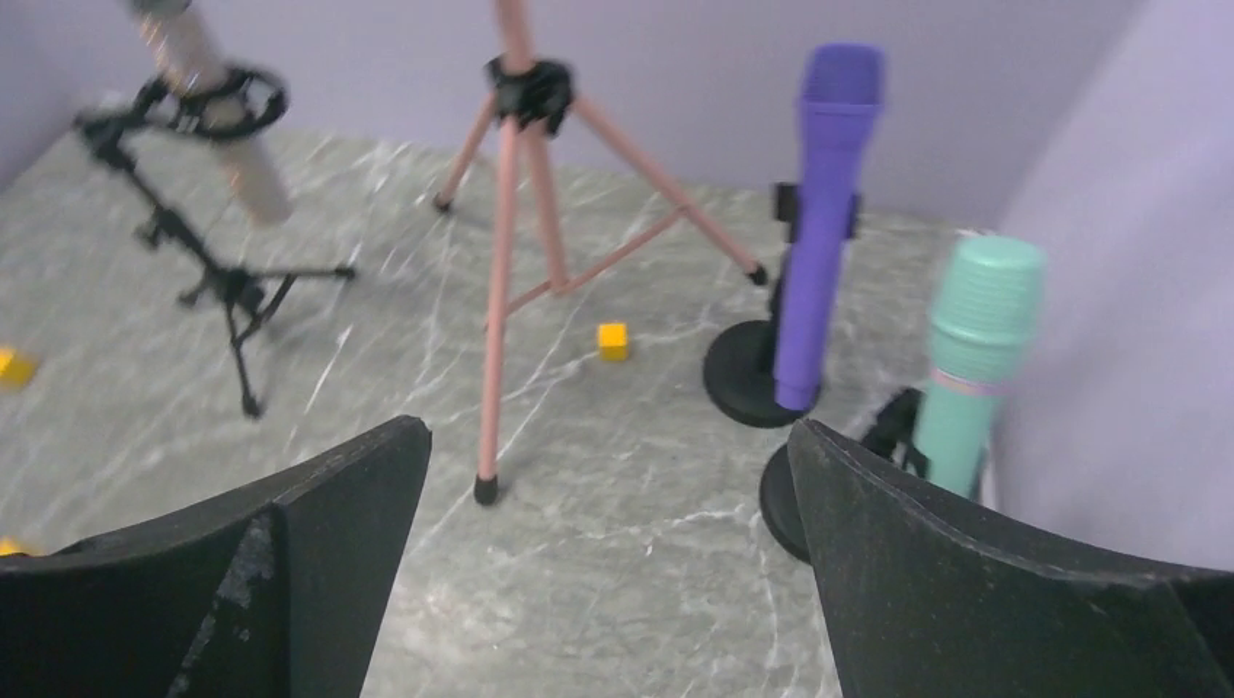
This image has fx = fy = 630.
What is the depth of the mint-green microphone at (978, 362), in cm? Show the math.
Real size ~ 3.9 cm
Opposite edges: (931, 344), (1012, 376)
Apparent size = sqrt((1012 - 931)**2 + (376 - 344)**2) = 87 px
Depth = focal length * real size / apparent size = 630 * 3.9 / 87 = 28.2 cm
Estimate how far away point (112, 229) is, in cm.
71.3
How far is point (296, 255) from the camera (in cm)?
68.6
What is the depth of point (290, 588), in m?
0.090
